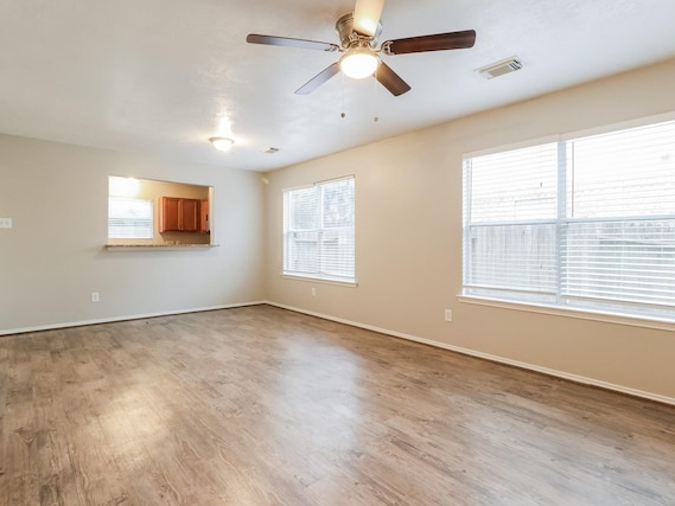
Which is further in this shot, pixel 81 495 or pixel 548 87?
pixel 548 87

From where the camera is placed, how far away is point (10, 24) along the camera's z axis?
2200mm

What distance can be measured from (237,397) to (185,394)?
1.38ft

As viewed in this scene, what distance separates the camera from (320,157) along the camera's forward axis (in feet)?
18.1

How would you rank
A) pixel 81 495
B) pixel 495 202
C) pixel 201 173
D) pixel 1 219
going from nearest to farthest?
pixel 81 495, pixel 495 202, pixel 1 219, pixel 201 173

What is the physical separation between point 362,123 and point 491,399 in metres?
2.94

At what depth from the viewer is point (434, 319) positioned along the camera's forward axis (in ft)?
13.2

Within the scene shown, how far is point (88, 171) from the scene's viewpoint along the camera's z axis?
16.3 ft

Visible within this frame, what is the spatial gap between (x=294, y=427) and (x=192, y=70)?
2638 mm

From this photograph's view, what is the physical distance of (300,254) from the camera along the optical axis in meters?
6.11

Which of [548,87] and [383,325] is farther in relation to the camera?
[383,325]

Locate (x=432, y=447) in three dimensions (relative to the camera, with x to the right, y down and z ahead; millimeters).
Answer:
(531, 1088, 2047)

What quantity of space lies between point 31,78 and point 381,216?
354cm

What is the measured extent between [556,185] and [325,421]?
8.86 feet

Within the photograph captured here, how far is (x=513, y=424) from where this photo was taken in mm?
2309

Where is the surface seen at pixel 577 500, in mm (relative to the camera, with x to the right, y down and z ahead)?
(1073, 1110, 1632)

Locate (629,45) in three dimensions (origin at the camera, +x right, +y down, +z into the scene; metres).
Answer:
(1.90, -1.35, 2.37)

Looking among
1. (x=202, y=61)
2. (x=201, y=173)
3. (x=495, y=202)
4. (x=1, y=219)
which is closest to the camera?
(x=202, y=61)

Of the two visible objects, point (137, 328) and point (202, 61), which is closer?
point (202, 61)

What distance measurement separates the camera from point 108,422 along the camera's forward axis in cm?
235

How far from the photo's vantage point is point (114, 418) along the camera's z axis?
7.87 feet

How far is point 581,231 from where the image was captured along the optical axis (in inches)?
119

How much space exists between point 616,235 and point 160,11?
3499 millimetres
